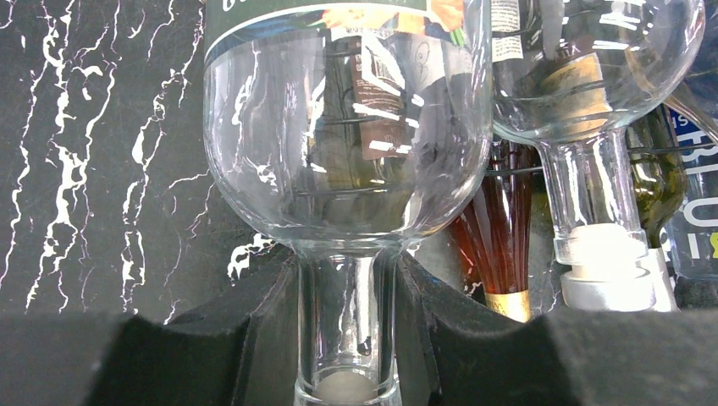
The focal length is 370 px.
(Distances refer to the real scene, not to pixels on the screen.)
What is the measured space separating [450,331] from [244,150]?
6.8 centimetres

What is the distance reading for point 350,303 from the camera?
112mm

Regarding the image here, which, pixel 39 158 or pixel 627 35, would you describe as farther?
pixel 39 158

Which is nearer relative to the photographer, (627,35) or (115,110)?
(627,35)

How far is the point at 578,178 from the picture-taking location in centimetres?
15.2

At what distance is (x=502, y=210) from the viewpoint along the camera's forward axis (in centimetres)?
25.4

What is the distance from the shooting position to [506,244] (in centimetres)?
25.6

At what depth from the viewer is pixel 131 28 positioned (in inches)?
12.16

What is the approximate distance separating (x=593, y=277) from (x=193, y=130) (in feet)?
0.969

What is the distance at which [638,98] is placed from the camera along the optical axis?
0.143 metres

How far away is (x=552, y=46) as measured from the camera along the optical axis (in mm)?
138

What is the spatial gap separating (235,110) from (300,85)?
0.78 inches

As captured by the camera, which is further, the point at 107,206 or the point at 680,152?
the point at 107,206

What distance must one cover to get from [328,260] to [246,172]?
35 millimetres

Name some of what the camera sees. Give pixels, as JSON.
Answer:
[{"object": "clear bottle", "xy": [347, 152]}]

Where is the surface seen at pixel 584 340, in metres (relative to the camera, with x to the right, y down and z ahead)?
(0.021, 0.012, 0.032)

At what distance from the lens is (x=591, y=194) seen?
0.151 metres

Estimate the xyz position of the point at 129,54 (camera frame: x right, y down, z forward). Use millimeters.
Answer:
(-190, -129, 308)
